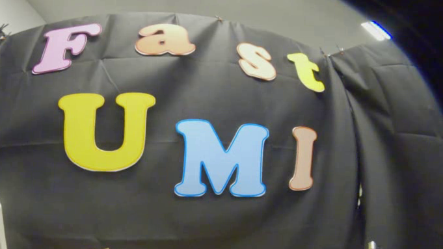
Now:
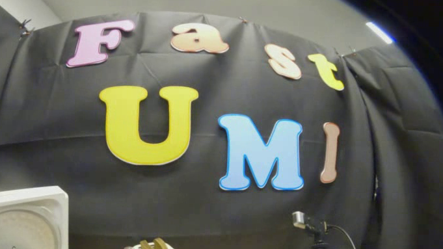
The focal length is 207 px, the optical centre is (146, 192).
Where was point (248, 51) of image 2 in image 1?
[217, 52]
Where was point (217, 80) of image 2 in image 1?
[180, 84]
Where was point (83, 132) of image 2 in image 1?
[44, 140]
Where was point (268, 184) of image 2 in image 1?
[226, 191]
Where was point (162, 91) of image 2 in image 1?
[119, 98]
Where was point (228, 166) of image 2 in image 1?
[184, 172]
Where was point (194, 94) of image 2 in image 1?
[151, 100]
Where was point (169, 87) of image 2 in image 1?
[126, 93]
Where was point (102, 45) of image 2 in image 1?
[67, 50]
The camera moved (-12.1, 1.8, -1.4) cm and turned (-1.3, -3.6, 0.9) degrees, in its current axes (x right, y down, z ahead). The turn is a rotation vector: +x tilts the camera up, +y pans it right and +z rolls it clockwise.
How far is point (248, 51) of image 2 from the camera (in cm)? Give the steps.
Same point in image 1: (217, 52)
Lens distortion: too large to triangulate
Depth ≈ 62.4 cm
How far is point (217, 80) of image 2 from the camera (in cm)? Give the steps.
Same point in image 1: (180, 84)
Lens distortion: too large to triangulate
Depth ≈ 66.9 cm
